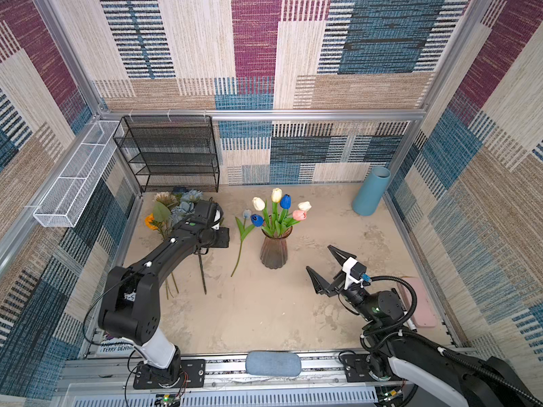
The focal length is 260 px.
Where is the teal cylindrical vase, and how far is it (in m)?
(370, 198), 1.067 m
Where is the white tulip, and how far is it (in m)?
(304, 206), 0.839 m
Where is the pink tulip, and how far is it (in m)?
(298, 215), 0.742 m
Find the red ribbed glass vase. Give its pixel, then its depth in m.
(273, 255), 0.926 m
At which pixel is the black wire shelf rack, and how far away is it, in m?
(161, 151), 1.120 m
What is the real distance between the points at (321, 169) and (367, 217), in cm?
30.8
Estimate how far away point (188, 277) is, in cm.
94.6
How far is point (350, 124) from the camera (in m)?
1.051
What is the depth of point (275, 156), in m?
1.164
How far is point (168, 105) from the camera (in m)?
0.957
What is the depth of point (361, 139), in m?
1.107
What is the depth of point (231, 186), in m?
1.273
